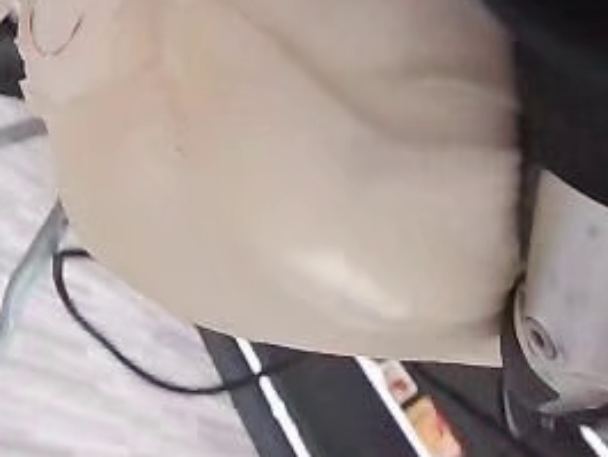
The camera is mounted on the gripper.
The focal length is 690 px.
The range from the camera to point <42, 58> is 104 millimeters.
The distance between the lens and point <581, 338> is 89 millimeters.
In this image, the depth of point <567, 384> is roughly 96 millimeters.
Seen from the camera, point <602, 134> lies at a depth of 65 millimeters.
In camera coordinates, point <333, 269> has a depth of 95 millimeters.
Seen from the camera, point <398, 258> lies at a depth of 93 millimeters.
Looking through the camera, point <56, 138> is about 107 millimeters away.
